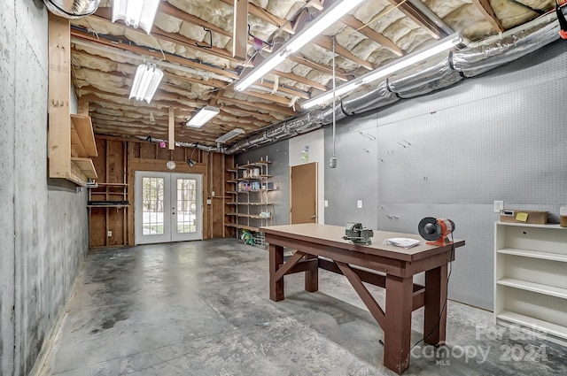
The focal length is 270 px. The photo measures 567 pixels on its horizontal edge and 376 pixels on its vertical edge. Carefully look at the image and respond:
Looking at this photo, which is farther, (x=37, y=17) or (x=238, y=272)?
(x=238, y=272)

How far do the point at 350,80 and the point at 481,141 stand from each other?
5.98 ft

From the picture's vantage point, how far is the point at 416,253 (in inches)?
77.0

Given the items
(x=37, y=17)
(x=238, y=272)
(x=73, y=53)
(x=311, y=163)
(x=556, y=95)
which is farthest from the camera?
(x=311, y=163)

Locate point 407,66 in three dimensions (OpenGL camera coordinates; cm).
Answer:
(154, 152, -342)

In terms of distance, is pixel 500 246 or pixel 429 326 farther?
pixel 500 246

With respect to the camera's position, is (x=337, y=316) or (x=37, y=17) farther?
(x=337, y=316)

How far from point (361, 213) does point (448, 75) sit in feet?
7.55

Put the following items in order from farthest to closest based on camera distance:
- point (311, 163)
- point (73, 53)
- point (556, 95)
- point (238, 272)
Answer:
1. point (311, 163)
2. point (238, 272)
3. point (73, 53)
4. point (556, 95)

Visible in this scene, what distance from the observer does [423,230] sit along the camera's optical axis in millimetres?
2287

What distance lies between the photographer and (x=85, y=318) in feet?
9.65

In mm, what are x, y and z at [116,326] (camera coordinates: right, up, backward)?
(-1694, -1402, -2779)

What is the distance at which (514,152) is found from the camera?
2.88m

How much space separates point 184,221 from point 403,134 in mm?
6583

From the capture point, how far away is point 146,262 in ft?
18.1

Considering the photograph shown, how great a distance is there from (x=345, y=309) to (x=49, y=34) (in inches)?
159

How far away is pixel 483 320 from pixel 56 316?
14.1 feet

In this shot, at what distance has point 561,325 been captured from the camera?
2.58 m

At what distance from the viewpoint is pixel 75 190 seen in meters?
4.25

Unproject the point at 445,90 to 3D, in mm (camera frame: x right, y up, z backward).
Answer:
(2019, 1217, -3422)

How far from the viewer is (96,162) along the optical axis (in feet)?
23.4

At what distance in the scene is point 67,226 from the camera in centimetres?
357

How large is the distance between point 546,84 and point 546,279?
1.91 metres
